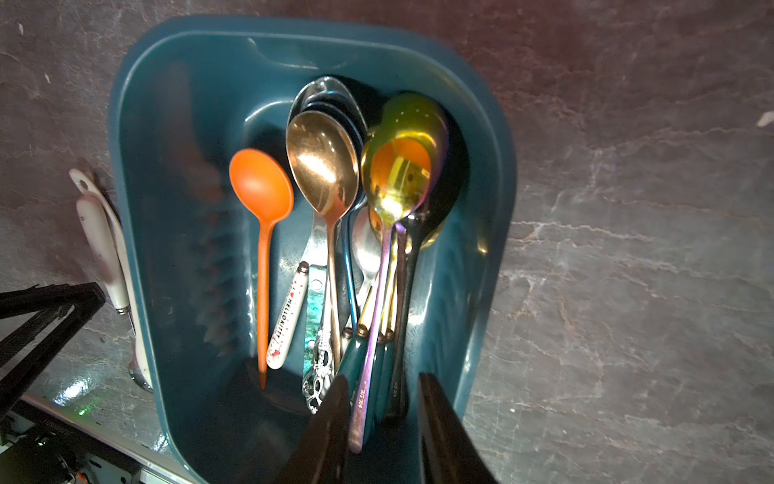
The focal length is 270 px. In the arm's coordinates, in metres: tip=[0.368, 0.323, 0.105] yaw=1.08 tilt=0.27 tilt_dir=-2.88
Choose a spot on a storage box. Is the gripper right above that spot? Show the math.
Storage box: at (138, 125)
Spot straight below the gripper: (404, 301)
Error right in the picture ≈ -0.111 m
Error up in the picture ≈ 0.086 m
Picture right, in the arm's axes = (cos(yaw), sin(yaw)) = (cos(1.08), sin(1.08)) = (0.471, 0.882)
Picture up, in the arm's axes = (-sin(yaw), cos(yaw)) = (-0.882, 0.471)
Move = error right * picture right + error up * picture up = -0.111 * (0.471, 0.882) + 0.086 * (-0.882, 0.471) = (-0.128, -0.057) m
New position = tip + move = (0.368, 0.323) + (-0.128, -0.057) = (0.240, 0.266) m
Length of the move = sqrt((-0.128)^2 + (-0.057)^2) = 0.140 m
Lined up (within 0.02 m)? 0.140 >= 0.02, so no
